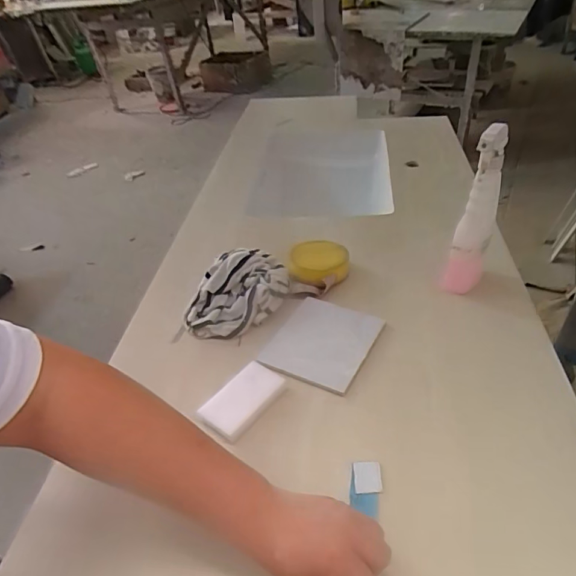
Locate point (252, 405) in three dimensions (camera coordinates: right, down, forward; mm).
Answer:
(-42, 152, 517)

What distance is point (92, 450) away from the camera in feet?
1.096

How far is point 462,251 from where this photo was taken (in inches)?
23.63

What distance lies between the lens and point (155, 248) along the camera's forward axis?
2.293 meters

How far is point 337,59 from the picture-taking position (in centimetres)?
228.6

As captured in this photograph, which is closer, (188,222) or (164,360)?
(164,360)

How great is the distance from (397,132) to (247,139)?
462 mm

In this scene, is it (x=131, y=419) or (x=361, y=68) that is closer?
(x=131, y=419)

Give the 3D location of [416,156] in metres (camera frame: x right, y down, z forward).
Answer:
(0.324, -0.317, 1.055)

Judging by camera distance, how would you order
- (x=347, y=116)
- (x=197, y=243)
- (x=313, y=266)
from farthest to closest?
1. (x=347, y=116)
2. (x=197, y=243)
3. (x=313, y=266)

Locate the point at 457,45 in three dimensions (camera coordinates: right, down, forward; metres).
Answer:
(0.970, -1.344, 2.461)

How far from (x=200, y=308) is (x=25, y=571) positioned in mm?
385

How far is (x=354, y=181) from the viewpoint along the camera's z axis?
115.1 cm

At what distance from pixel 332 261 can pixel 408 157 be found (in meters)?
0.512

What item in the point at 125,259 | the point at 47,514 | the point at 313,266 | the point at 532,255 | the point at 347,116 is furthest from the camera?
the point at 125,259

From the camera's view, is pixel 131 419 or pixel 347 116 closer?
pixel 131 419

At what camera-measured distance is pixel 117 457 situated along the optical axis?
0.336 m

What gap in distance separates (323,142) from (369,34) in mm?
1339

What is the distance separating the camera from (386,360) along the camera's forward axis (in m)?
0.560

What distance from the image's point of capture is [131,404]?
0.353 meters

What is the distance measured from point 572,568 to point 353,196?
960 millimetres

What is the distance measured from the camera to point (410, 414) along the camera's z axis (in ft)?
1.622

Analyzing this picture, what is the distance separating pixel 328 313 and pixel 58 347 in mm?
383
